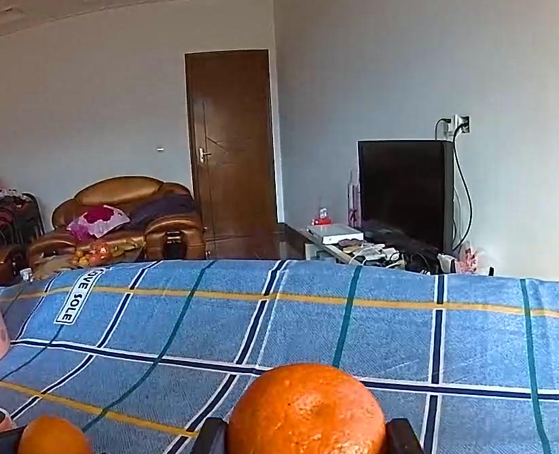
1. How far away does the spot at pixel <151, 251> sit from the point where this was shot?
about 315.2 centimeters
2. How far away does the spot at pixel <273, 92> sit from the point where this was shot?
about 446.2 centimeters
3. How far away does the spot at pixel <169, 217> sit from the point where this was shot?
about 345.1 centimeters
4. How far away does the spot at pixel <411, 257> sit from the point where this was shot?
about 166.9 centimeters
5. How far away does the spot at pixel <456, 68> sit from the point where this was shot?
about 155.6 centimeters
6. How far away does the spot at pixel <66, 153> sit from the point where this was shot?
about 393.5 centimeters
